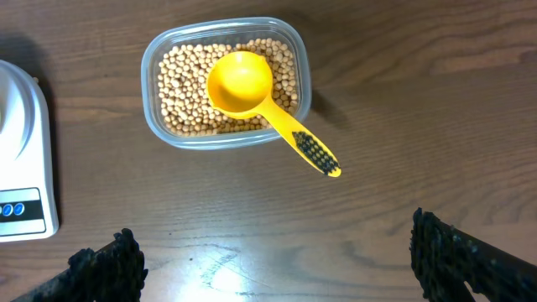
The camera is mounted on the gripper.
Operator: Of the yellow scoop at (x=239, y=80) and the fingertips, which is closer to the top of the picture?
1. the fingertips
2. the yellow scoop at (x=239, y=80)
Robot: 2
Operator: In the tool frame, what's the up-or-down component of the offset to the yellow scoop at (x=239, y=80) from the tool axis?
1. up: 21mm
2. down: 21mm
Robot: 1
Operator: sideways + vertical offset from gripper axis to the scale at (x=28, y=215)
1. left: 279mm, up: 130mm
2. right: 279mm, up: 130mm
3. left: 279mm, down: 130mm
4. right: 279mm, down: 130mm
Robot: 3
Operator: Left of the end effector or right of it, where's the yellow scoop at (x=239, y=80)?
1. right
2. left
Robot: 2
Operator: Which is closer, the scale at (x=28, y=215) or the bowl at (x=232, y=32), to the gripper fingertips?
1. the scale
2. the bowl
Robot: 2
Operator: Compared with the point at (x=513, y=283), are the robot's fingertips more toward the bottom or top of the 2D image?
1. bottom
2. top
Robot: 2
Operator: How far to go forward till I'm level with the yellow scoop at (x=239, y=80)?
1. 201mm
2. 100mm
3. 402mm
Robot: 1
